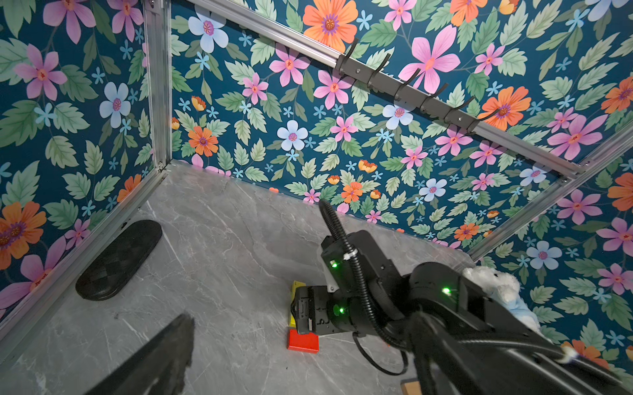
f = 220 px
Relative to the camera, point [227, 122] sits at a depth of 61.5 centimetres.
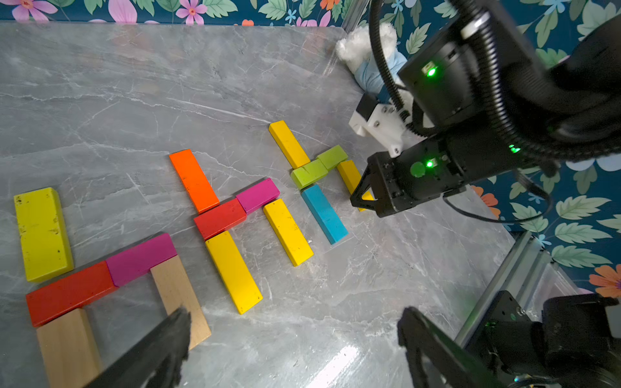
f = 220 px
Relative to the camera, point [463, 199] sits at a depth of 49.4 centimetres.
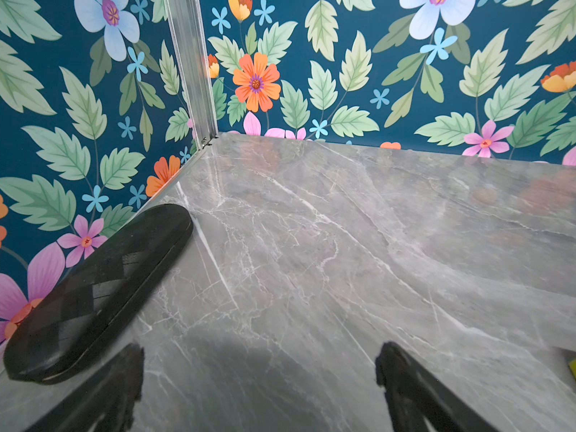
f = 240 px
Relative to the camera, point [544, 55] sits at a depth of 32.7 centimetres.
